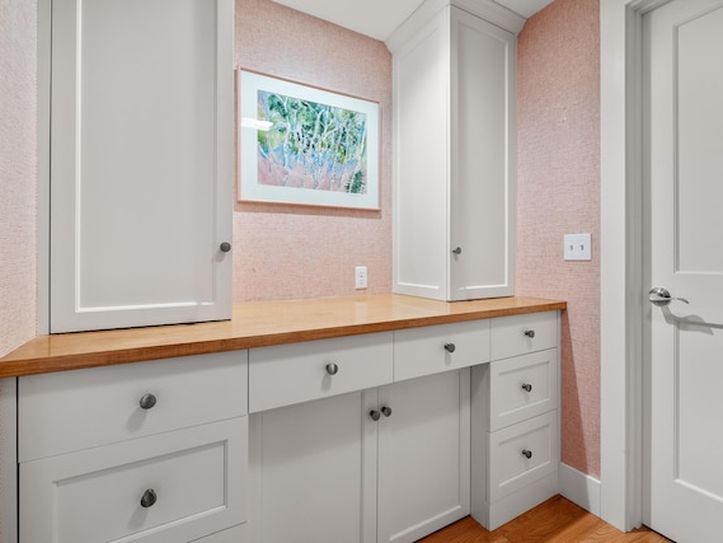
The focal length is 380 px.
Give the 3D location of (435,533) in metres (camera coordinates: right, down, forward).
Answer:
(0.29, 1.03, 1.50)

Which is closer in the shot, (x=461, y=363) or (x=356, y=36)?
(x=461, y=363)

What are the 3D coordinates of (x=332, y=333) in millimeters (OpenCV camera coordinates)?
(-86, 185, 1131)

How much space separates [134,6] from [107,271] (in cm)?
77

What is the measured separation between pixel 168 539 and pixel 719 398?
5.89 ft

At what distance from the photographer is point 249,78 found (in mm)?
1665

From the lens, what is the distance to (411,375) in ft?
4.25

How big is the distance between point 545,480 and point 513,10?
2189mm

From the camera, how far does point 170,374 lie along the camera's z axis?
94 cm

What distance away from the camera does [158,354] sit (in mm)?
909

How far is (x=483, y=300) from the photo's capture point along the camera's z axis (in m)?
1.79

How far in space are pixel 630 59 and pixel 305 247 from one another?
5.05ft

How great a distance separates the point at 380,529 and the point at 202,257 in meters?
1.13

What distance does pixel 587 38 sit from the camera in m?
1.62

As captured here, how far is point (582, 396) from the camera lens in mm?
1659

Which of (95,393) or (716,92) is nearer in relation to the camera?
(95,393)

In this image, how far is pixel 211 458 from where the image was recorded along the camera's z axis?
1.00 meters

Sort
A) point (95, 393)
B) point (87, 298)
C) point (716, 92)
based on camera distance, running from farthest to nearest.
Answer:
1. point (716, 92)
2. point (87, 298)
3. point (95, 393)

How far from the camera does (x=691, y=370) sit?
4.58 ft

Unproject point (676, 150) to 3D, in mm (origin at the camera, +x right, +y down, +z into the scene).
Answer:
(1177, -451, 1411)

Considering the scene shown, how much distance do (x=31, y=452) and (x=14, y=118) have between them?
73 cm

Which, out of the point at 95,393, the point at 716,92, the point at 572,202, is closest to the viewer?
the point at 95,393
